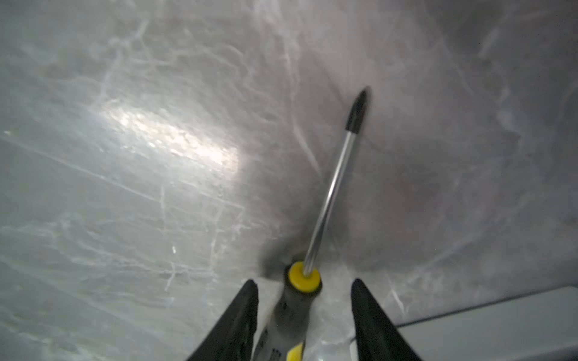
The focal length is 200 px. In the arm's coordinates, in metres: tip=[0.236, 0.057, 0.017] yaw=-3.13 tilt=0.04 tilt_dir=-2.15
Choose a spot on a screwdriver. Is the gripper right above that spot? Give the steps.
Screwdriver: pixel (281, 339)
Where the gripper would land: (299, 289)
Gap right in the picture ≈ -0.008 m
Gap up in the picture ≈ -0.010 m
Picture right, in the arm's axes = (cos(yaw), sin(yaw)) = (cos(-3.13), sin(-3.13)) = (-1.000, -0.012)
Picture up, in the arm's axes = (-sin(yaw), cos(yaw)) = (0.012, -1.000)
Move = gap right * picture right + gap up * picture up = -0.008 * (-1.000, -0.012) + (-0.010) * (0.012, -1.000) = (0.008, 0.010) m
New position = tip + move = (0.236, 0.057) + (0.008, 0.010) = (0.244, 0.067) m
Length of the move = sqrt(0.008^2 + 0.010^2) = 0.013 m
Lined up (within 0.02 m)? 0.013 < 0.02, so yes
